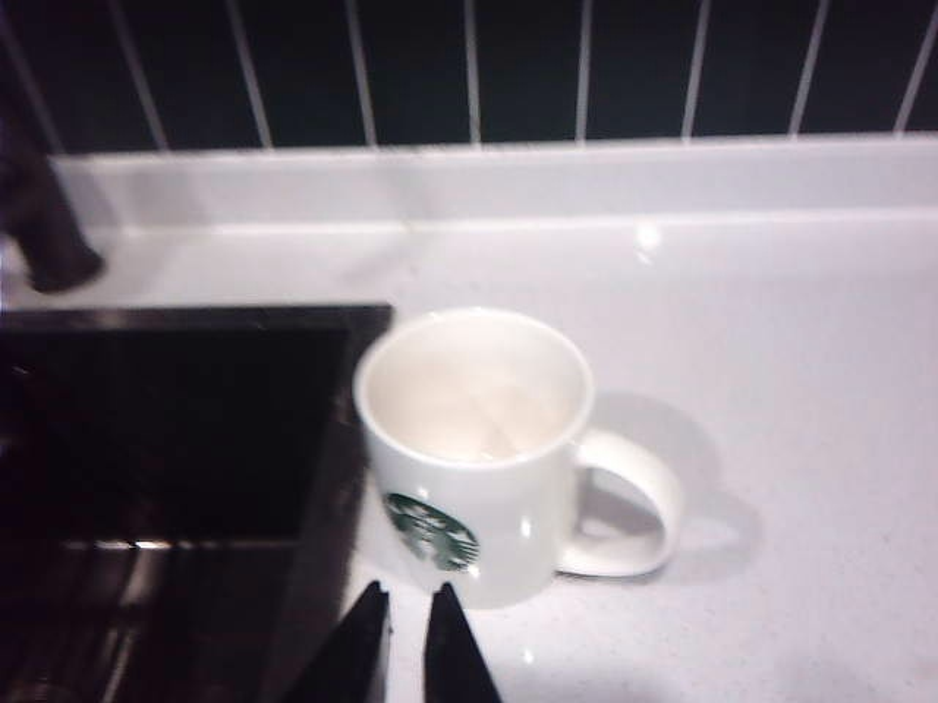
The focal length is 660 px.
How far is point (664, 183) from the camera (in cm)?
50.0
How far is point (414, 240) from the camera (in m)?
0.505
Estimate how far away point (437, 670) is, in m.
0.079
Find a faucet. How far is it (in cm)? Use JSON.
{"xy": [37, 218], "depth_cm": 43.2}
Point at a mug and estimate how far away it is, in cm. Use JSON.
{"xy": [474, 396], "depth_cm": 28.9}
